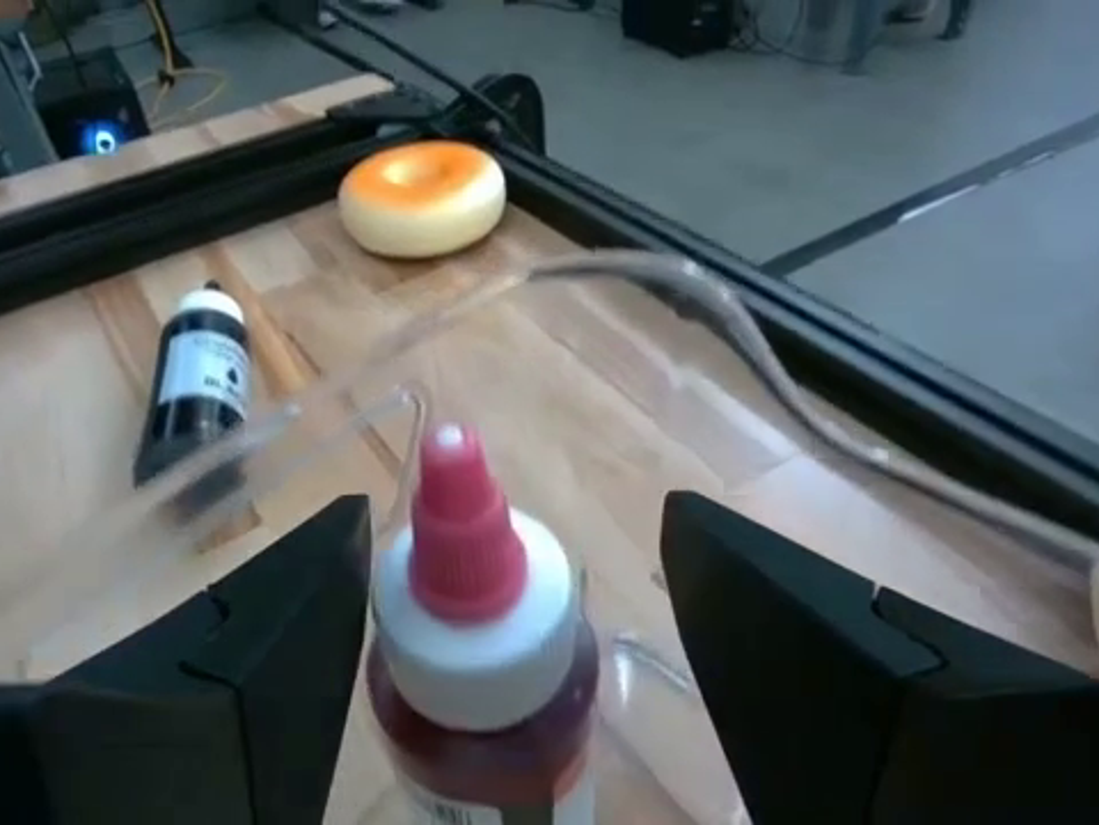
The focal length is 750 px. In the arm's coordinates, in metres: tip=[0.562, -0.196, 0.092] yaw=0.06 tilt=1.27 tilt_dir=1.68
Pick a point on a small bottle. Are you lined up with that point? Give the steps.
Small bottle: at (472, 619)
Where the gripper would land, going straight down: (534, 539)
Error right in the image ≈ -0.009 m
Error up in the image ≈ -0.016 m
Image right, in the arm's axes = (cos(yaw), sin(yaw)) = (cos(0.06), sin(0.06)) = (0.998, 0.060)
Image up, in the arm's axes = (-sin(yaw), cos(yaw)) = (-0.060, 0.998)
Move = error right · image right + error up · image up = -0.009 · (0.998, 0.060) + (-0.016) · (-0.060, 0.998) = (-0.008, -0.017) m
New position = tip + move = (0.562, -0.196) + (-0.008, -0.017) = (0.554, -0.213) m
Distance to move = √((-0.008)² + (-0.017)²) = 0.019 m
Lined up (within 0.02 m)? 0.019 < 0.02, so yes
